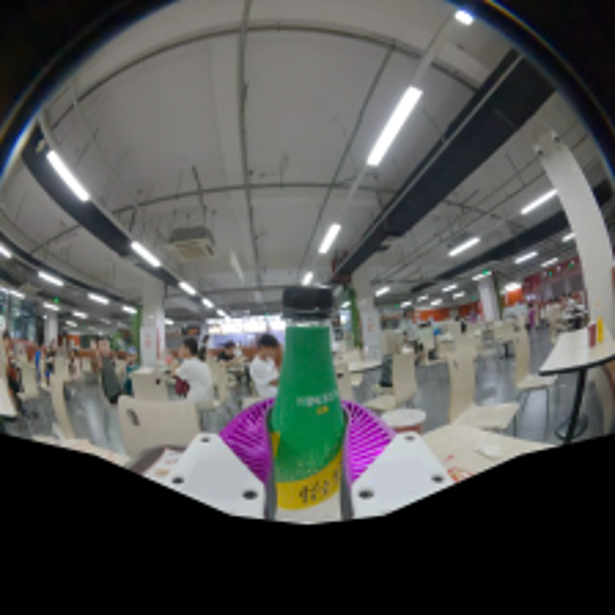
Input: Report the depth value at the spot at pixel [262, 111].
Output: I'd estimate 6.7 ft.
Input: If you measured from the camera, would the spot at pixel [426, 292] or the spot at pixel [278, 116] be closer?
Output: The spot at pixel [278, 116] sits closer.
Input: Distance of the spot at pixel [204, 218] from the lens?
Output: It's 12.7 ft away.
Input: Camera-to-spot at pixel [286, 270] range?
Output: I'd estimate 22.5 ft.
